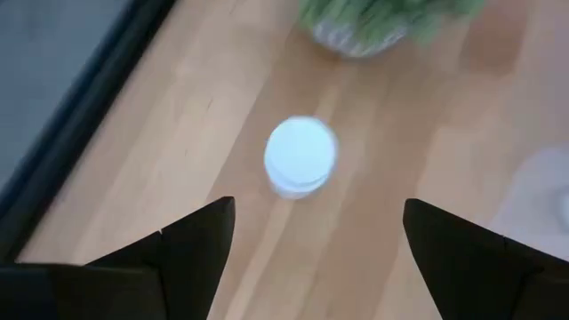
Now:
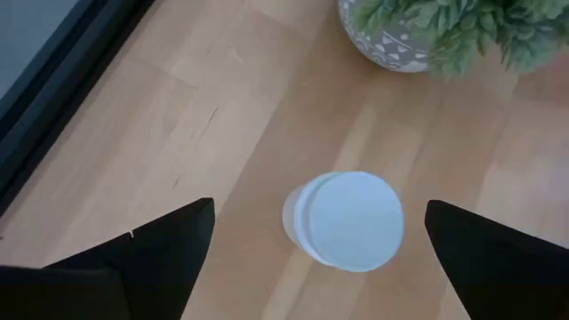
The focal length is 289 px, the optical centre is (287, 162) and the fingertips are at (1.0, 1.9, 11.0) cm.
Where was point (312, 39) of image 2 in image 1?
[285, 38]
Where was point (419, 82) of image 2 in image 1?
[374, 64]
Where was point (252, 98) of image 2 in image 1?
[239, 89]
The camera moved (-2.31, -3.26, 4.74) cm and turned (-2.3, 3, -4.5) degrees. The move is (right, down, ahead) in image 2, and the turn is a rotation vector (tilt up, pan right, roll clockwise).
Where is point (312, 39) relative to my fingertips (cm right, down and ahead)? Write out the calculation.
In image 1: (285, 38)
Lens distortion: small
Corrected for the turn = (285, 38) rotated by (2.3, -3, 4.5) degrees = (280, 24)
Disparity in x = 280 − 312 = -32 px
Pixels from centre = 280 − 287 = -7 px
Depth = (focal length × move right − pixels from centre × move ahead) ÷ disparity = (289 × (-2.31) − (-7) × 4.74) ÷ (-32) = (-667.59 − (-33.18)) ÷ (-32) = -634.41 ÷ (-32) = 19.8 cm
Right of the camera = (x − centre x) × depth ÷ focal length = (312 − 287) × 19.8 ÷ 289 = 1.7 cm
Down from the camera = (y − centre y) × depth ÷ focal length = (39 − 162) × 19.8 ÷ 289 = -8.4 cm
From the fingertips = (right, down, depth) − fingertips = (1.7, -8.4, 19.8) − (1.0, 1.9, 11.0) = (0.7, -10.3, 8.8) cm
Between the fingers? no
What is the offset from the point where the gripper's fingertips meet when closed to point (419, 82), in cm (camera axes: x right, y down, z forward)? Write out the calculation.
In image 1: (374, 64)
Lens distortion: small
Corrected for the turn = (374, 64) rotated by (2.3, -3, 4.5) degrees = (367, 59)
Disparity in x = 367 − 419 = -52 px
Pixels from centre = 367 − 287 = 80 px
Depth = (focal length × move right − pixels from centre × move ahead) ÷ disparity = (289 × (-2.31) − 80 × 4.74) ÷ (-52) = (-667.59 − 379.2) ÷ (-52) = -1046.79 ÷ (-52) = 20.1 cm
Right of the camera = (x − centre x) × depth ÷ focal length = (419 − 287) × 20.1 ÷ 289 = 9.2 cm
Down from the camera = (y − centre y) × depth ÷ focal length = (82 − 162) × 20.1 ÷ 289 = -5.6 cm
From the fingertips = (right, down, depth) − fingertips = (9.2, -5.6, 20.1) − (1.0, 1.9, 11.0) = (8.2, -7.5, 9.1) cm
Between the fingers? no
